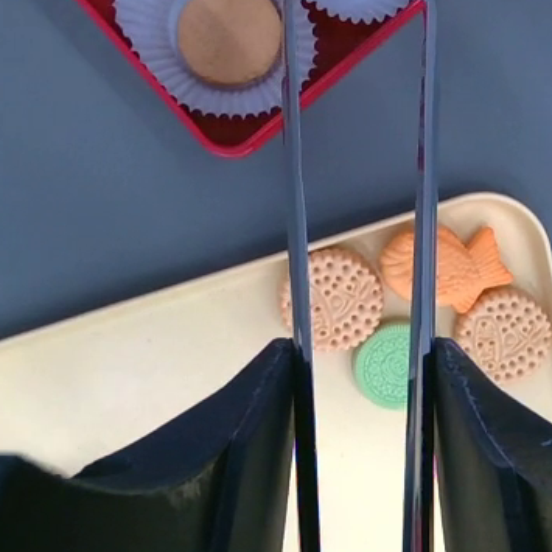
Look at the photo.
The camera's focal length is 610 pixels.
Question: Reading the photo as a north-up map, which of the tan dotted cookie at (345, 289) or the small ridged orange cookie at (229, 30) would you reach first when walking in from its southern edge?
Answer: the tan dotted cookie

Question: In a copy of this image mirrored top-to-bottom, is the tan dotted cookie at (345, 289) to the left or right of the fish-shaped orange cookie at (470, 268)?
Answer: left

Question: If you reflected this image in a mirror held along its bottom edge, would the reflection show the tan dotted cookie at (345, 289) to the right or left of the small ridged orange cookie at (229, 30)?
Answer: right

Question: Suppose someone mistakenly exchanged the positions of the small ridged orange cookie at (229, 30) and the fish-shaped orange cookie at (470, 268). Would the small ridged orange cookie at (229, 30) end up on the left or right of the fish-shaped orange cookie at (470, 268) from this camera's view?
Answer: right

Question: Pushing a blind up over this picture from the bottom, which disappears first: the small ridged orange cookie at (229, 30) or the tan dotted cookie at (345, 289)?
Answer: the tan dotted cookie

